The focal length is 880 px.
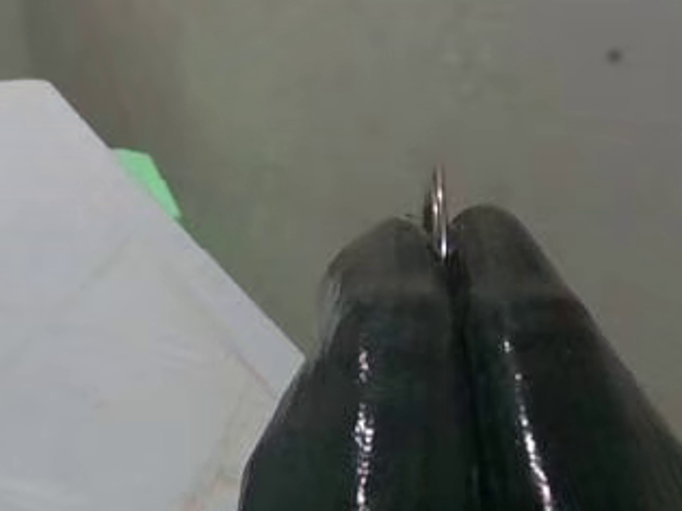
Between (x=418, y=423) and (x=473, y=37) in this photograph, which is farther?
(x=473, y=37)

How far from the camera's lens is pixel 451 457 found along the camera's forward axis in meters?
0.064

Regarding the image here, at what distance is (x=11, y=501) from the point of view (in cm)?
31.7

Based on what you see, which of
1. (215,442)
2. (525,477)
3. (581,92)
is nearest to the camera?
(525,477)

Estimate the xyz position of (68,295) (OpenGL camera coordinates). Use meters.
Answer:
(-0.138, -0.020, -0.456)

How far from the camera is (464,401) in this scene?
2.74 inches

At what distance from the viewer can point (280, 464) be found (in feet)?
0.212

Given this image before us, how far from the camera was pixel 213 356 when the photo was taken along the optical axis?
0.404m

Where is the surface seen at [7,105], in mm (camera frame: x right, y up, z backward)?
(-305, 139, -813)

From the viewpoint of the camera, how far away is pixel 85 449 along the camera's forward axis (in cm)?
34.4

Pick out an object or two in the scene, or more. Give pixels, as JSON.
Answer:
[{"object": "thin metal ring", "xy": [436, 211]}]

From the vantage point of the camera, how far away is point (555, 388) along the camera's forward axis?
0.066 metres

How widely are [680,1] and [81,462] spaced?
0.366 m

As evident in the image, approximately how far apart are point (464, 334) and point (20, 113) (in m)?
0.795

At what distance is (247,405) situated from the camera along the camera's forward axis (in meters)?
0.369

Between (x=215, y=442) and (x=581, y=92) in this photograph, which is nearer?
(x=215, y=442)
